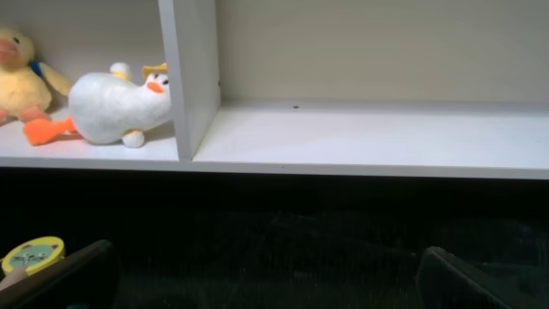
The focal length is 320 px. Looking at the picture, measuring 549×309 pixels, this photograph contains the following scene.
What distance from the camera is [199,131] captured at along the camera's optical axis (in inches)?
13.74

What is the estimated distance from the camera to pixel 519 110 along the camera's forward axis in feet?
1.48

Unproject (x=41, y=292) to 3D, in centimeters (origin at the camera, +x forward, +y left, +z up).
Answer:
(6.7, 5.0, -3.0)

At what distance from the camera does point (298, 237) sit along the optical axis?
34.6 centimetres

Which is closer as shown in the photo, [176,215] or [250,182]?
[176,215]

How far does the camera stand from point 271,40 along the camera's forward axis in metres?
0.44

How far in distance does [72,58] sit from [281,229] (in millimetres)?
360

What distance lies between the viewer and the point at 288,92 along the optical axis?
1.558 feet

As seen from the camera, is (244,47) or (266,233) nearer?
(266,233)

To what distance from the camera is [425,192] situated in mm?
409

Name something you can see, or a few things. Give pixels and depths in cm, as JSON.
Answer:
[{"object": "yellow plush duck", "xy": [5, 67], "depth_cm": 37.7}, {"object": "fat white plush duck", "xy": [116, 105], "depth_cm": 32.4}]

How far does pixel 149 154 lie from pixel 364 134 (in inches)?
9.63

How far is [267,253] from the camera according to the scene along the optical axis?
12.81 inches

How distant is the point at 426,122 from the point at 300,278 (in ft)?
0.85

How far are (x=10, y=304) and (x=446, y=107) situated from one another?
50.6 centimetres

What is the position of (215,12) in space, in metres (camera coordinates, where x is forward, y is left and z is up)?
(0.421, 0.079, 0.192)

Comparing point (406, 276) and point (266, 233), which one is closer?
point (406, 276)

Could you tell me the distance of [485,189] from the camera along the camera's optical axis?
0.41 metres
